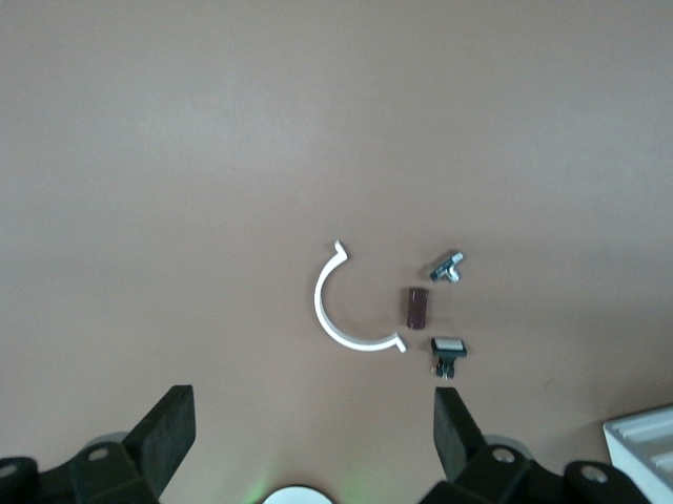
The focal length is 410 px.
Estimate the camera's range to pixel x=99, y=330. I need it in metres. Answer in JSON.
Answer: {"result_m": 0.684}
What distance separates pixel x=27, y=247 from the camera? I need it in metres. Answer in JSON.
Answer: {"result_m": 0.663}
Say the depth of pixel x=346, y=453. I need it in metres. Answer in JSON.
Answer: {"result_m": 0.700}
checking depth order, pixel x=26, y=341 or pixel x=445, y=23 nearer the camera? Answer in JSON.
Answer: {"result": "pixel x=445, y=23"}
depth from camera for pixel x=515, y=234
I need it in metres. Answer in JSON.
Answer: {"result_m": 0.613}
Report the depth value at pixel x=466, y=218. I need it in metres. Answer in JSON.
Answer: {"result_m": 0.613}
